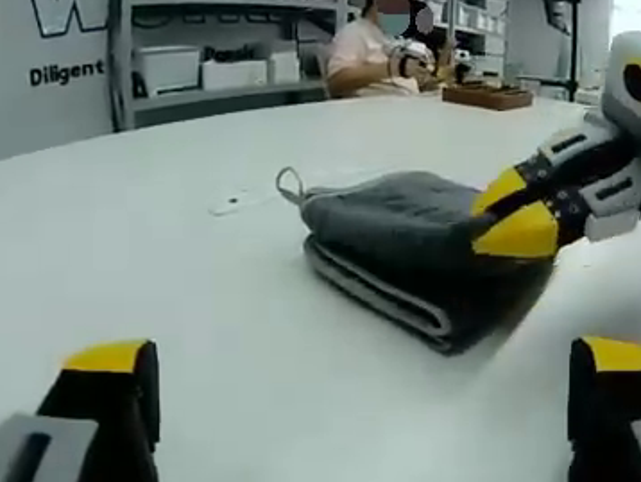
<question>Could you estimate how far point (486, 330) is from the camera? Reply in plain English.</question>
<answer>It's 23.5 centimeters away.</answer>
<question>What's the distance to point (382, 165) from the camera position? Reply in plain English.</question>
<answer>About 56.4 centimeters from the camera.</answer>
<question>Could you work out the distance between point (265, 430) and point (239, 228)? Reply in plain English.</question>
<answer>roughly 23.9 centimeters</answer>
